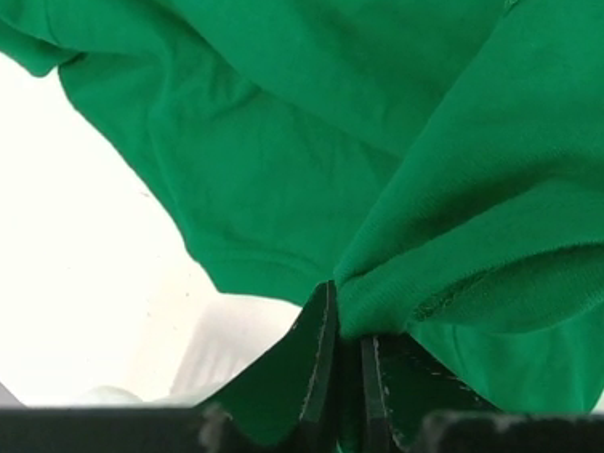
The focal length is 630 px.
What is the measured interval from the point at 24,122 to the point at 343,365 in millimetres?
381

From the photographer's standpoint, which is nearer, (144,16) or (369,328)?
(369,328)

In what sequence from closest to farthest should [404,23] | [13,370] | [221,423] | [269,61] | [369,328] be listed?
[221,423]
[369,328]
[404,23]
[269,61]
[13,370]

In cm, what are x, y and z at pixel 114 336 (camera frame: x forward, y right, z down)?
(44.6, -12.8, 7.6)

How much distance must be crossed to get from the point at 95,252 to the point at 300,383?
36.7 centimetres

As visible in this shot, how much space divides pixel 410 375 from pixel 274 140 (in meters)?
0.233

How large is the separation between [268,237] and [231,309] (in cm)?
6.2

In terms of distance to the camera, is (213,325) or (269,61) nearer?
(269,61)

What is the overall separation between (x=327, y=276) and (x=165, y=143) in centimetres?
11.3

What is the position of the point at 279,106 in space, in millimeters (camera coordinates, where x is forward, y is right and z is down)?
(304, -10, -58)

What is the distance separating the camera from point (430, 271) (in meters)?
0.126

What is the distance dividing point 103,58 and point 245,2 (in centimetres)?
10.9

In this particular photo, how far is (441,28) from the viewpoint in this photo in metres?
0.243

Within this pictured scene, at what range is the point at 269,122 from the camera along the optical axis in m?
0.310

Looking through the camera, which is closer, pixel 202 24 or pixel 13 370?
pixel 202 24

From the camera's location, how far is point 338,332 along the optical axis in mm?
114

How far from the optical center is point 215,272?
348 millimetres

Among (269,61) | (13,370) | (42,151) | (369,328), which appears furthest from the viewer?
(13,370)

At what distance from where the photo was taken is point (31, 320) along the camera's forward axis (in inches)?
19.88

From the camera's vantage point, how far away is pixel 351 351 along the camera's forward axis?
4.53 inches

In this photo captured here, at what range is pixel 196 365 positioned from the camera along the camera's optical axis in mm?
403

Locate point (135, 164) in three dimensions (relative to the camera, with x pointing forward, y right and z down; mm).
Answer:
(373, -96, -36)

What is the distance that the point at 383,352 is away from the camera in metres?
0.100
